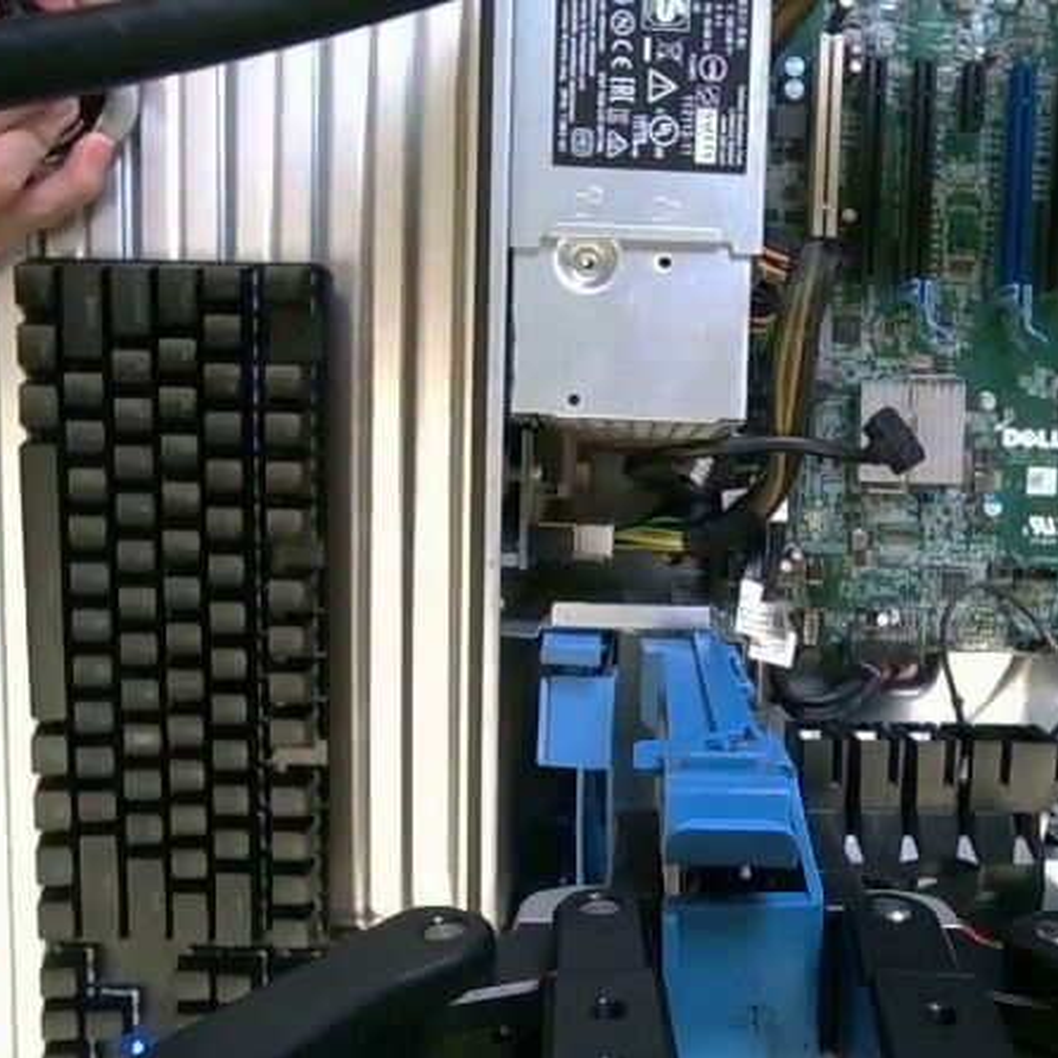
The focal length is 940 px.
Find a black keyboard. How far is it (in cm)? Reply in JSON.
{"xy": [174, 378], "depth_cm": 37.5}
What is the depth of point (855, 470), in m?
0.40
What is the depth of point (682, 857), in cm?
12.0
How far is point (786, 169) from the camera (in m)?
0.39
